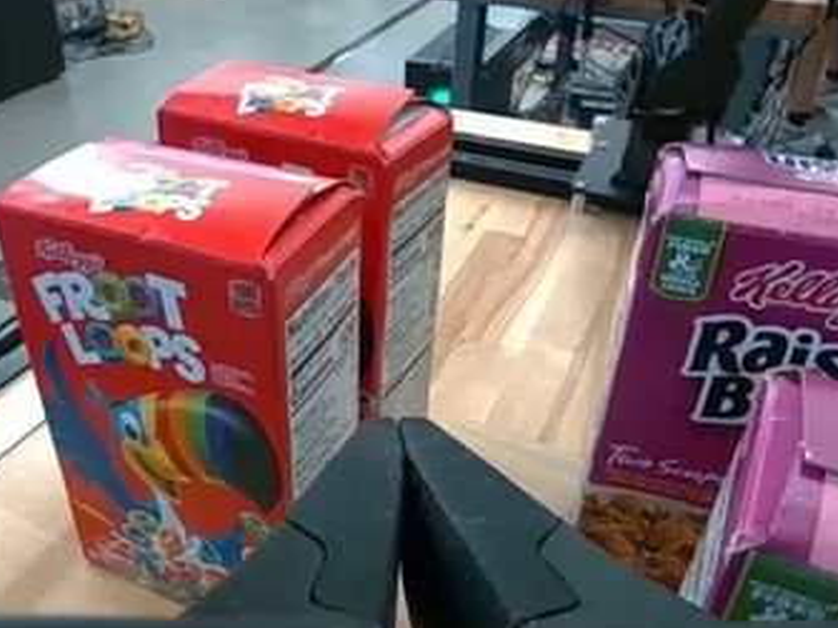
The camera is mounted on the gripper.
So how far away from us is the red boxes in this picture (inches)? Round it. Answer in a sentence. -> It's 7 inches away.
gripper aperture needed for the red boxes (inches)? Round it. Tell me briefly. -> Close to 3 inches.
